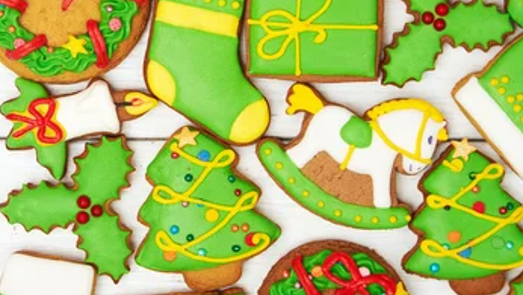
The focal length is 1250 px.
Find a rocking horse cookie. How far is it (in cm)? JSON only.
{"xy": [354, 158], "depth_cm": 54.0}
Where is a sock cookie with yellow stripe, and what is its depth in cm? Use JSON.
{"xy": [203, 43], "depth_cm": 54.1}
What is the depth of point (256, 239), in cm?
54.4
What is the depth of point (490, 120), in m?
0.540
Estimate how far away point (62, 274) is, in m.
0.546
